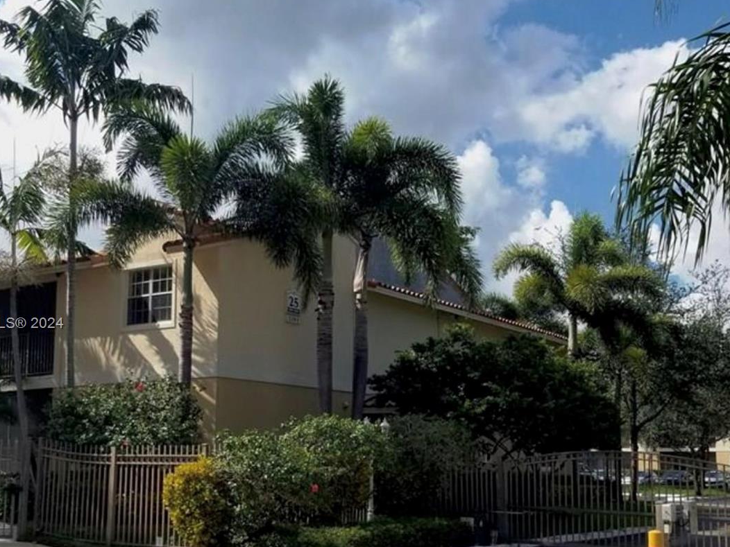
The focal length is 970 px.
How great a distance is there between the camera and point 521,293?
27.0 metres

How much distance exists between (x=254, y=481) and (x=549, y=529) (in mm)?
6399

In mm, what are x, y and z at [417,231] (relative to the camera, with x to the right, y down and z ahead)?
(1037, -832, 19172)

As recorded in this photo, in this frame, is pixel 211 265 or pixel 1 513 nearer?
pixel 1 513

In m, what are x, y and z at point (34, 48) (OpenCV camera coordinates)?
(-6.67, -4.53, 20.08)

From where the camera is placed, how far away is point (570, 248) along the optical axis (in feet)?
94.7

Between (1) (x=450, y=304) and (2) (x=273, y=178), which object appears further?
(1) (x=450, y=304)

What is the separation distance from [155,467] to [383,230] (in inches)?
263

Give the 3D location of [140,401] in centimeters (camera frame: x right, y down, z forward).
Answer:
(-432, 248, 1872)

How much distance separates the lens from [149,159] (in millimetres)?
18691

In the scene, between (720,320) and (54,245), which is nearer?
(54,245)

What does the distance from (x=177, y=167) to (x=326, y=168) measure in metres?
3.24

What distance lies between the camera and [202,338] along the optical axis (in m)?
20.0

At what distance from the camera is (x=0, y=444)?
18.5 m

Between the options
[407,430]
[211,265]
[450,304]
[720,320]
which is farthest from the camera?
[720,320]

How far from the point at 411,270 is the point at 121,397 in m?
6.32

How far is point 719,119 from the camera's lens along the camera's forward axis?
6.63m

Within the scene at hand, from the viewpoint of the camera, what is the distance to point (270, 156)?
736 inches

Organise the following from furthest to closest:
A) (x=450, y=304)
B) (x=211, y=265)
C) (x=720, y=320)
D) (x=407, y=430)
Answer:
(x=720, y=320), (x=450, y=304), (x=211, y=265), (x=407, y=430)

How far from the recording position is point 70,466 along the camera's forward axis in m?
16.7

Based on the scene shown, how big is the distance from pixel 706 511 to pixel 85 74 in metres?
14.8

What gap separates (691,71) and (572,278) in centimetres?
1993

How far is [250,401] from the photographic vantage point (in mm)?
20289
